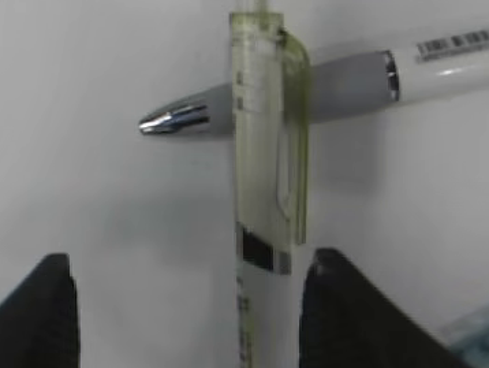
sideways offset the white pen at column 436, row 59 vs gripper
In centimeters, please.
It comes to 5.2 centimeters right.
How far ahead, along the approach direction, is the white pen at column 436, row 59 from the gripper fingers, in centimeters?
3.1 centimeters more.
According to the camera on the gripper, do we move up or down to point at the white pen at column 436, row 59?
Should be up.
